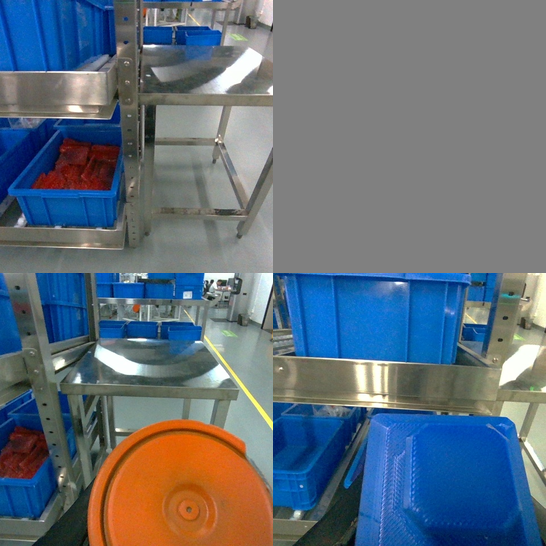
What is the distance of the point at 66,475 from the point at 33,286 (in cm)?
58.9

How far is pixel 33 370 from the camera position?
602 millimetres

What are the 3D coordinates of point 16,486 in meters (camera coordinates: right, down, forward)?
(-0.380, 0.245, 0.723)

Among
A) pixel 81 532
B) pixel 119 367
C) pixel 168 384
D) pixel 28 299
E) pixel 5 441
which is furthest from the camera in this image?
pixel 5 441

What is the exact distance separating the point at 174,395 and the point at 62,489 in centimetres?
54.1

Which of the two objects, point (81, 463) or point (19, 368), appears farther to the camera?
point (81, 463)

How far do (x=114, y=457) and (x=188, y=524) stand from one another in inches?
1.29

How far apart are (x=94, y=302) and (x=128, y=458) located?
1192 millimetres

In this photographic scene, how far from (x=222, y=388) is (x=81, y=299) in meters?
0.845

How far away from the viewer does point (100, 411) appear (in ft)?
4.664

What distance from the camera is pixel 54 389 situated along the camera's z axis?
66.1cm

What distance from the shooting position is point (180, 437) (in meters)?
0.071

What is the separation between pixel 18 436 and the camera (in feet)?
3.641

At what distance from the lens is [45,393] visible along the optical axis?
2.099ft

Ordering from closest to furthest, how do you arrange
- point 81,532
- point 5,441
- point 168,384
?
point 81,532 < point 168,384 < point 5,441

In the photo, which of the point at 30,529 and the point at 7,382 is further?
the point at 30,529

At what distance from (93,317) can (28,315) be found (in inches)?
25.69

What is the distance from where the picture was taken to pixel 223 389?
2.265 ft

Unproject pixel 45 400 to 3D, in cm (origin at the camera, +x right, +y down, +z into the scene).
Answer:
(-25.7, -2.5, 65.2)

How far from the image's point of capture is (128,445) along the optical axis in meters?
0.072

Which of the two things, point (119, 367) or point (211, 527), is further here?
point (119, 367)

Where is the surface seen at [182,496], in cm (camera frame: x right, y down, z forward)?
(1.5, 2.9, 7.6)

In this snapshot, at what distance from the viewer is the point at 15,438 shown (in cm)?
109.7
